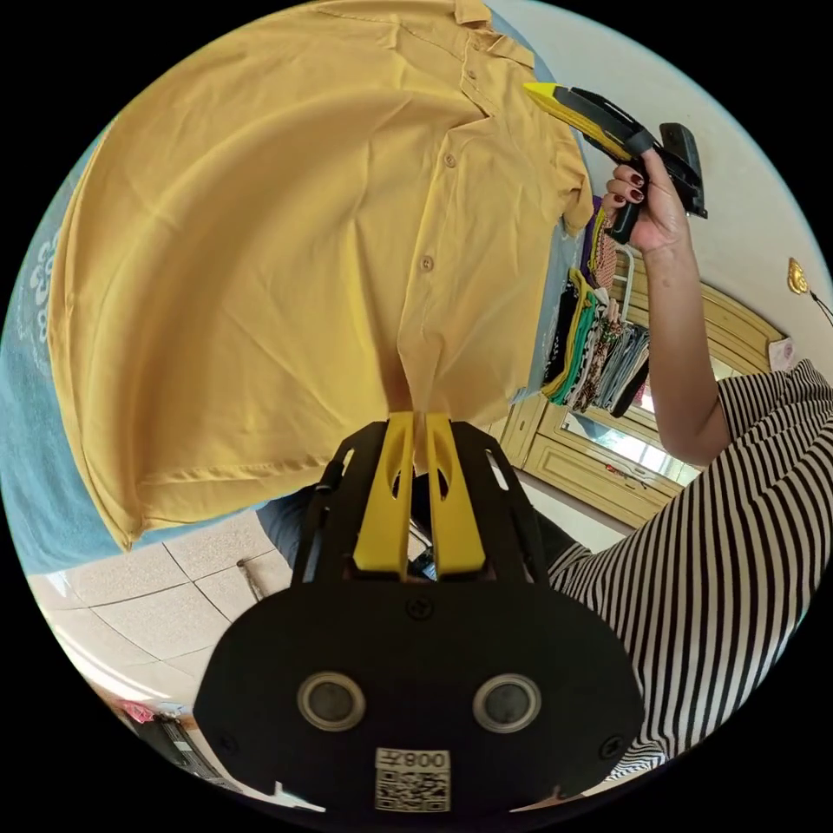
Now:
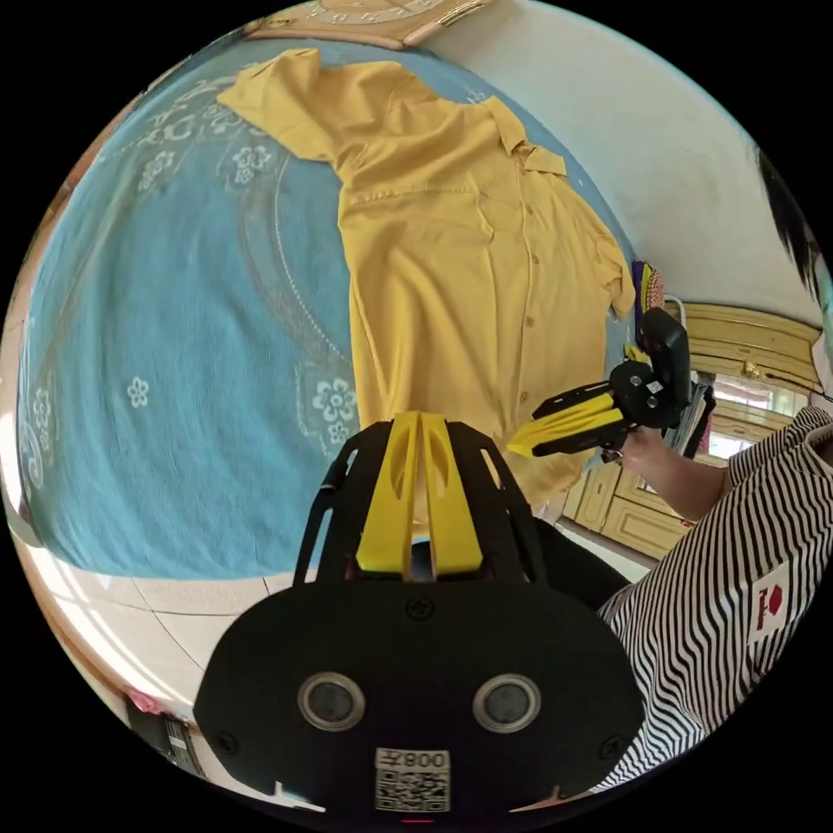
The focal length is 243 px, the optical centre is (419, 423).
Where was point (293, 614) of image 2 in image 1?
on the gripper
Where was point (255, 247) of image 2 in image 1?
out of view
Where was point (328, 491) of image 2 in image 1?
on the gripper
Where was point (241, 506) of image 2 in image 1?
out of view
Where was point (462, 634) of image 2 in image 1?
on the gripper
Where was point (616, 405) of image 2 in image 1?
moved
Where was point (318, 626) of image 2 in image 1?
on the gripper
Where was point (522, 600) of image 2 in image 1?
on the gripper
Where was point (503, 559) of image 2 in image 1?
on the gripper
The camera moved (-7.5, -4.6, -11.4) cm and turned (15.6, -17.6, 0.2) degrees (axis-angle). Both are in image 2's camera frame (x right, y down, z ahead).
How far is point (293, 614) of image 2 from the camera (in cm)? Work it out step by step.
Match in image 1: it moves with the camera, so can't triangulate
Depth ≈ 4.2 cm
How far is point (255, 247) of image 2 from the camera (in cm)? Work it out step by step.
Match in image 1: out of view, so can't triangulate
Depth ≈ 13.0 cm
